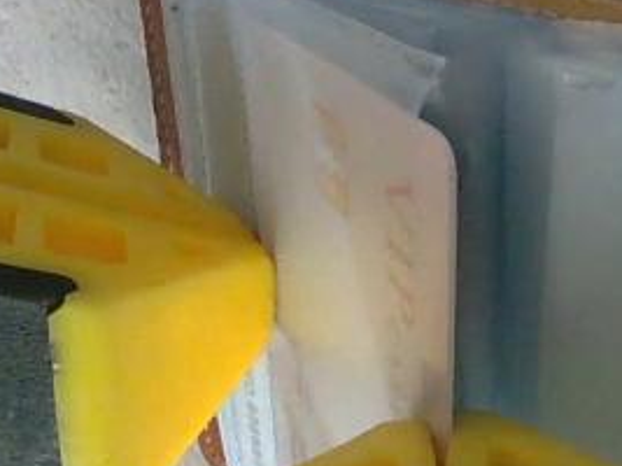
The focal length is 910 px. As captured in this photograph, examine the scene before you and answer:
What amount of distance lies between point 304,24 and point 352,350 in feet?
0.129

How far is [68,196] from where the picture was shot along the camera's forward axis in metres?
0.123

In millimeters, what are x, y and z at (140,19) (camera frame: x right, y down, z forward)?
(-31, -39, 167)

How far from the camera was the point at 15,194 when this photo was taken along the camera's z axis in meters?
0.114

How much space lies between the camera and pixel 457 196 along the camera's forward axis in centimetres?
9.0

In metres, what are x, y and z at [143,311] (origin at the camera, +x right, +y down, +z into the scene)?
(-0.018, 0.008, 0.106)

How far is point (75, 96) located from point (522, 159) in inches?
5.61

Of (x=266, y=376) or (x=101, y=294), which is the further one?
(x=266, y=376)

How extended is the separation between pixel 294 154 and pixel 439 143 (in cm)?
3.5

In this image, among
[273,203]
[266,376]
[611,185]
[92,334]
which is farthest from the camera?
[266,376]

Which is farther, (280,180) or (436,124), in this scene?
(280,180)

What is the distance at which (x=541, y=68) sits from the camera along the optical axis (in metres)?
0.082

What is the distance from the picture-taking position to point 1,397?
100mm

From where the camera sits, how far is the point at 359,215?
0.329ft

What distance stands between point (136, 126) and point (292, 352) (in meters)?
0.072

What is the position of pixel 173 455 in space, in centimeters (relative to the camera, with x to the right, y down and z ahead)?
(-1.6, 2.7, 11.9)

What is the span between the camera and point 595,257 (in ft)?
0.275

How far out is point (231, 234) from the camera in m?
0.129

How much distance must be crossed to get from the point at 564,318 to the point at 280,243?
0.153 ft

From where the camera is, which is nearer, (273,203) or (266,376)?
(273,203)

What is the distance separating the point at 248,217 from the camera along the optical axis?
5.35 inches

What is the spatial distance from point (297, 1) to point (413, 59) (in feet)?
0.084

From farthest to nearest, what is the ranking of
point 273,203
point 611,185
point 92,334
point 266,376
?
1. point 266,376
2. point 273,203
3. point 92,334
4. point 611,185
